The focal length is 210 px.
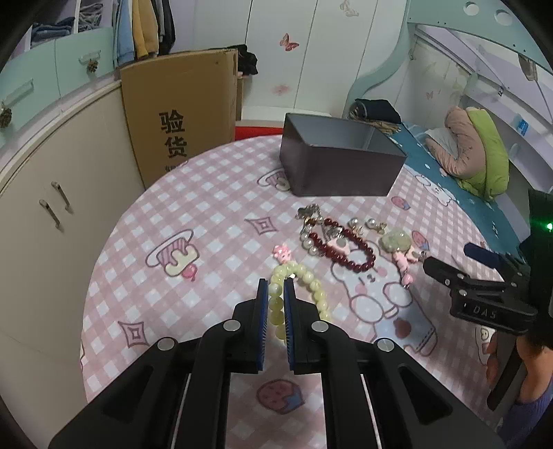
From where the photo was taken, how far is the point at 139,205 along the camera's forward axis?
0.209 metres

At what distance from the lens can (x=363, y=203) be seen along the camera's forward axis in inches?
10.10

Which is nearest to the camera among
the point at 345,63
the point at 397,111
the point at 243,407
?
the point at 243,407

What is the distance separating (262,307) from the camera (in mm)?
91

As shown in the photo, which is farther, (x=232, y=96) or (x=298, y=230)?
(x=232, y=96)

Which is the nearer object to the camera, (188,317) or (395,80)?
(188,317)

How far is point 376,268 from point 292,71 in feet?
4.871

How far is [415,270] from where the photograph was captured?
198 mm

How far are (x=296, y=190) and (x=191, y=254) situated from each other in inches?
5.29

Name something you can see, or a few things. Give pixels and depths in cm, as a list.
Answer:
- cardboard carton [180,114]: 67.8 cm

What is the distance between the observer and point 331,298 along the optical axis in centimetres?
17.0

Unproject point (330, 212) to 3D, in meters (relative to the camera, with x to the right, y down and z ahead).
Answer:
(0.060, -0.022, 0.237)

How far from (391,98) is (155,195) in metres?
1.810

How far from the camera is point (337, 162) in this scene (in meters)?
0.215

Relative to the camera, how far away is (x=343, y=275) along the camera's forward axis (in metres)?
0.186

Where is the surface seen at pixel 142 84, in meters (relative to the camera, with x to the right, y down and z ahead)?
(-0.507, -0.552, 0.538)

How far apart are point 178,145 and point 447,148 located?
1.654 metres

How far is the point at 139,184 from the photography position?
889mm
